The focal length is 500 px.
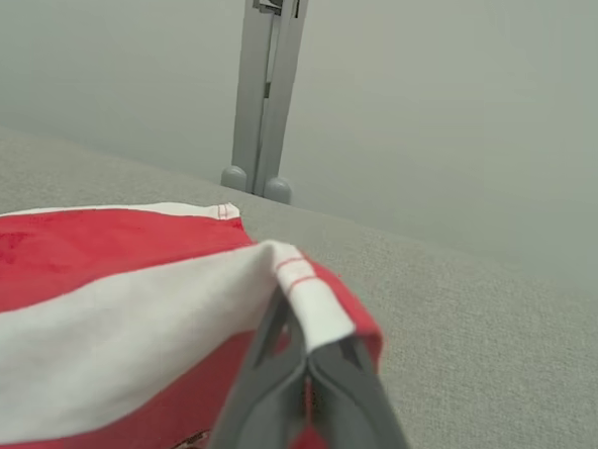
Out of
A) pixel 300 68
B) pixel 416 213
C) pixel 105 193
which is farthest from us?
pixel 416 213

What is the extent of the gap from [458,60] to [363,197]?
22.8 centimetres

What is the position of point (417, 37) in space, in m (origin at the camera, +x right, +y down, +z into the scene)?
(0.147, -0.230, 0.631)

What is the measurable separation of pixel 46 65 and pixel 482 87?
0.624 metres

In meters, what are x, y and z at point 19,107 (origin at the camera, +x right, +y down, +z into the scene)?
(-0.449, -0.188, 0.798)

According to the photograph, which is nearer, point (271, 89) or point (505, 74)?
point (505, 74)

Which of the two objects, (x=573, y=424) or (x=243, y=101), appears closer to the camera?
(x=573, y=424)

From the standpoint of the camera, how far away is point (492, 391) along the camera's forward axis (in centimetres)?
30.9

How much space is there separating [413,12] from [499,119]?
17.5cm

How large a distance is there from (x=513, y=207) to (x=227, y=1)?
0.479m

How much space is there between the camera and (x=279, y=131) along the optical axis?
2.404 feet

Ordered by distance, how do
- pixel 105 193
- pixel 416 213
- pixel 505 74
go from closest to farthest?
pixel 105 193
pixel 505 74
pixel 416 213

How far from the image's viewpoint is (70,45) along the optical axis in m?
0.727

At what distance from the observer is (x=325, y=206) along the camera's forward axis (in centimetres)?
77.5

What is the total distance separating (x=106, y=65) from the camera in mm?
732

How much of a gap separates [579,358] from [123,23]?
674mm

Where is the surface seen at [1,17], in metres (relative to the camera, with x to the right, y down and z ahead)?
(-0.436, -0.303, 0.729)

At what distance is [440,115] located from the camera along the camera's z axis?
26.38 inches

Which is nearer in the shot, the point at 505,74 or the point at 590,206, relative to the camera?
the point at 505,74

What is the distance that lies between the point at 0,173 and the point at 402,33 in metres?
0.477

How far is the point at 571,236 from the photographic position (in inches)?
28.17

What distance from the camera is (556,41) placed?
1.969 feet

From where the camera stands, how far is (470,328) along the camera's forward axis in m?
0.358
